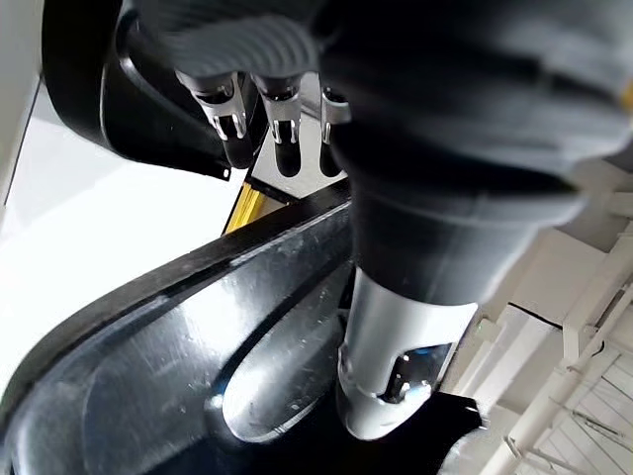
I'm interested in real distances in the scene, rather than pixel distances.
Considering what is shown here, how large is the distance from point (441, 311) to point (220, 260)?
7.5cm

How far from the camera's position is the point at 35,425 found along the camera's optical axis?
82 mm

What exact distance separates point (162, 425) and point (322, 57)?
0.519 ft

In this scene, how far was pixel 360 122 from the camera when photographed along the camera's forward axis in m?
0.062

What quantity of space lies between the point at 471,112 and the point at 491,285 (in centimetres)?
4.7

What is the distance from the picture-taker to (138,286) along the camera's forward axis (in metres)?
0.102

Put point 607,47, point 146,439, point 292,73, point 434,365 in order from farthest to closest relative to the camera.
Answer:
point 146,439
point 434,365
point 292,73
point 607,47

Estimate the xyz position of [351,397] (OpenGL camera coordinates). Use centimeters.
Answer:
(0.9, -5.5, -10.7)

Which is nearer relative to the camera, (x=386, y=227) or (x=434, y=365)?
(x=386, y=227)

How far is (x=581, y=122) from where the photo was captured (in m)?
0.053

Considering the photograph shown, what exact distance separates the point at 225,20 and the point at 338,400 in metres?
0.123

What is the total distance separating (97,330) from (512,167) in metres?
0.116

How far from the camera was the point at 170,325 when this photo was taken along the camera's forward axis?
11.2cm

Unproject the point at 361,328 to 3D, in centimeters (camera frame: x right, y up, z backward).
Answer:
(1.1, -2.6, -9.4)

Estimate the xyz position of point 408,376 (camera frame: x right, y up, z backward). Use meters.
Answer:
(0.026, -0.042, -0.096)

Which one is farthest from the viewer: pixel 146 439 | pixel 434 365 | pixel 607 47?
pixel 146 439

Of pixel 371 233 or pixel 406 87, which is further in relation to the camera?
pixel 371 233

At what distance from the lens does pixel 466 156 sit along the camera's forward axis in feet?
0.182

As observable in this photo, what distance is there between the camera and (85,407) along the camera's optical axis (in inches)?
3.98

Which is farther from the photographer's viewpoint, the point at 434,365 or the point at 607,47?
the point at 434,365

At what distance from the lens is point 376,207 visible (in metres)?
0.066

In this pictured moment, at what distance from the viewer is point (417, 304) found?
3.11 inches

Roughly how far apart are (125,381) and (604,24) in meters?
0.162
